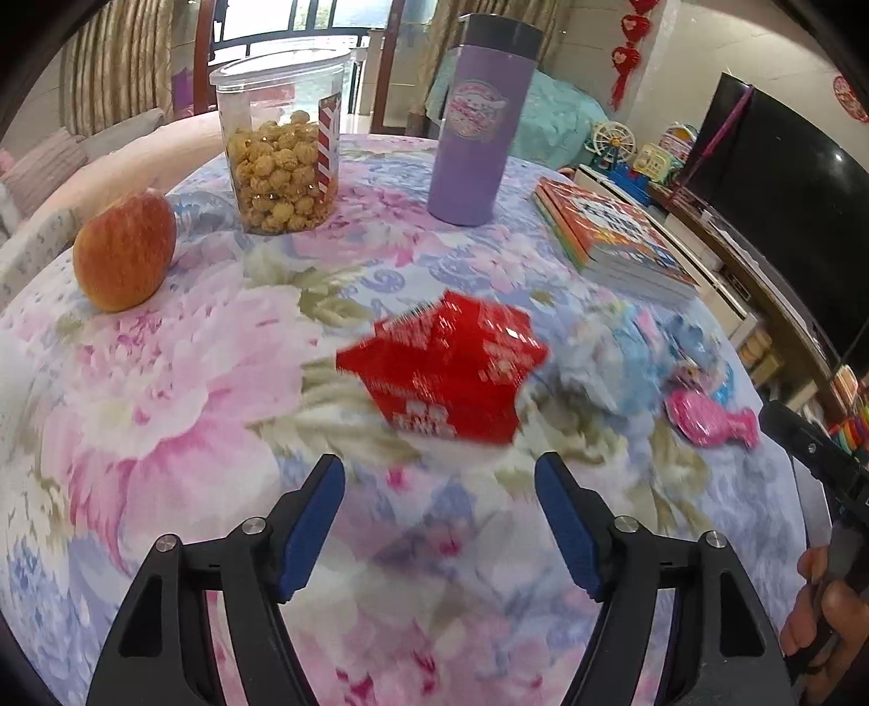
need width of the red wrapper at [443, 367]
6.3 cm
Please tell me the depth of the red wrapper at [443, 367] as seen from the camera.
12.7 cm
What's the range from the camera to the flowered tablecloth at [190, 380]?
14.9 cm
